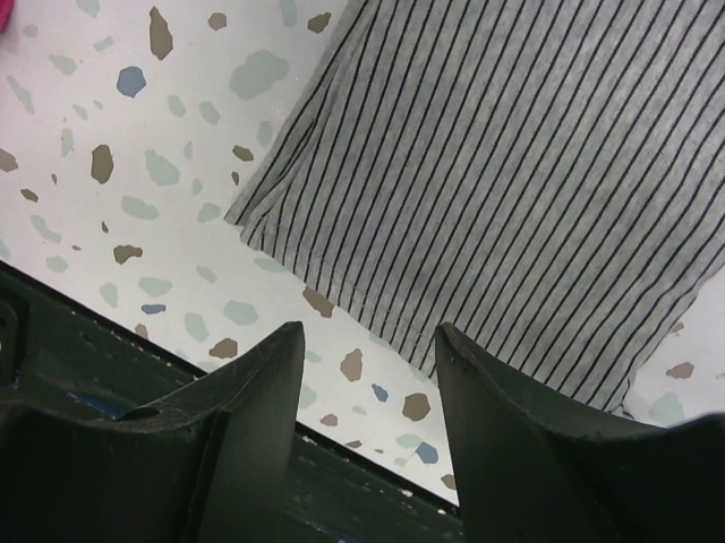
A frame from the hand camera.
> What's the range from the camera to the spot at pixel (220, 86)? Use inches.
7.6 inches
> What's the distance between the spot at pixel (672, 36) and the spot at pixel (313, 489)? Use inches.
11.2 inches
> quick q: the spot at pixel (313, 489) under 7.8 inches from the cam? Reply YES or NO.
NO
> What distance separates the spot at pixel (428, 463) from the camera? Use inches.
9.9 inches
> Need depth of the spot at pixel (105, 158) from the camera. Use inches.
8.6 inches
